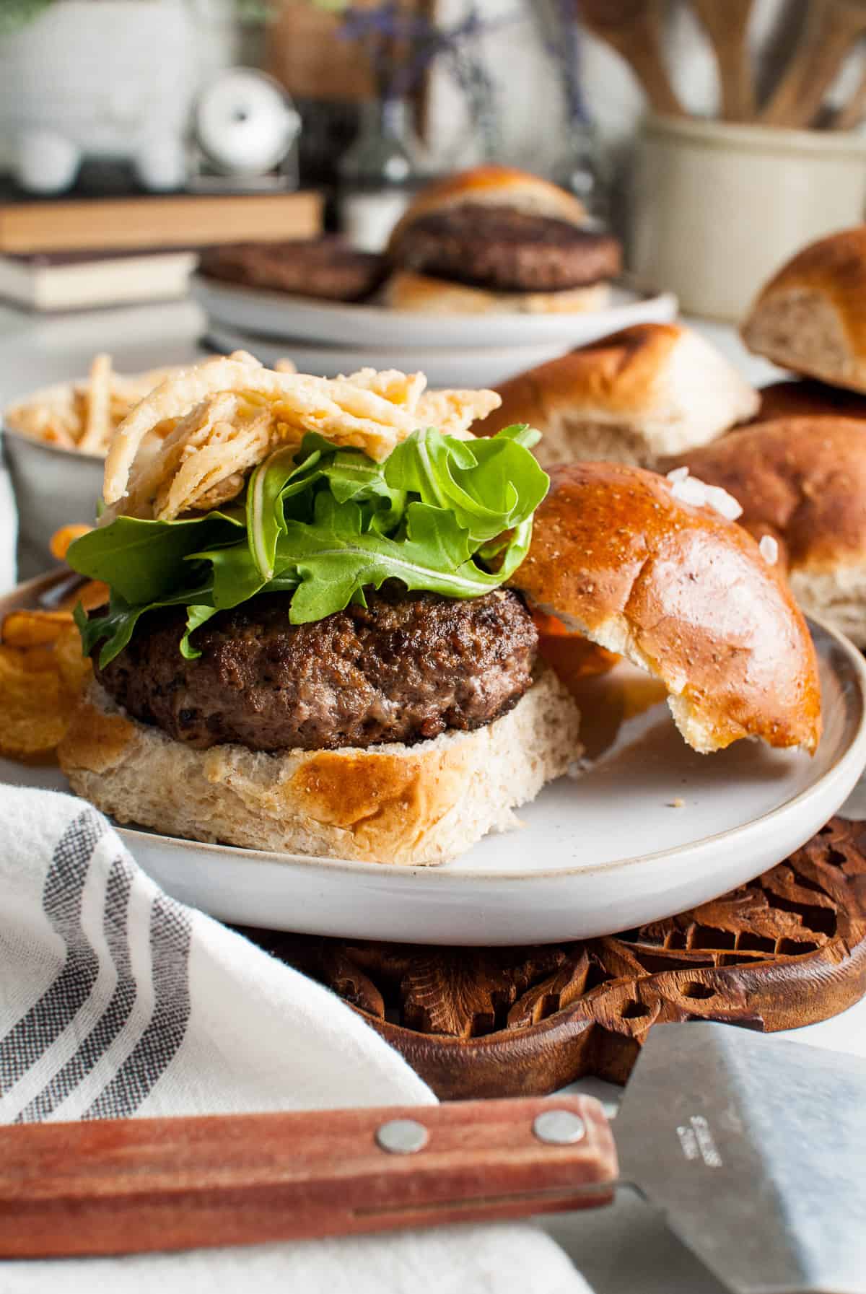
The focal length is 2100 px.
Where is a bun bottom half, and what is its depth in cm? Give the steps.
Location: (326, 784)
Opposite edges: (70, 784), (579, 753)
Size in the image = sqrt((579 - 70)^2 + (784 - 753)^2) = 510 px
Physical size ≈ 10.8 cm
Depth = focal length * physical size / size in the image = 2100 * 10.8 / 510 = 44.5 cm
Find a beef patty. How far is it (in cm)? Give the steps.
Location: (329, 669)
Opposite edges: (104, 685), (531, 657)
Size in the image = sqrt((531 - 104)^2 + (685 - 657)^2) = 428 px
Physical size ≈ 9.0 cm
Depth = focal length * physical size / size in the image = 2100 * 9.0 / 428 = 44.2 cm
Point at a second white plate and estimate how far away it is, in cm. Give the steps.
Location: (413, 325)
Opposite edges: (207, 317), (670, 321)
Size in the image = sqrt((670 - 207)^2 + (321 - 317)^2) = 463 px
Physical size ≈ 19.0 cm
Depth = focal length * physical size / size in the image = 2100 * 19.0 / 463 = 86.2 cm
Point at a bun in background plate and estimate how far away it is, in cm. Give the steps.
Location: (626, 398)
Opposite edges: (475, 423), (747, 385)
Size in the image = sqrt((747 - 475)^2 + (423 - 385)^2) = 275 px
Physical size ≈ 7.9 cm
Depth = focal length * physical size / size in the image = 2100 * 7.9 / 275 = 60.3 cm
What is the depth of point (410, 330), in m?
0.85
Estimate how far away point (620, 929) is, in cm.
42.4
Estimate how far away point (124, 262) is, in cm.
113.7
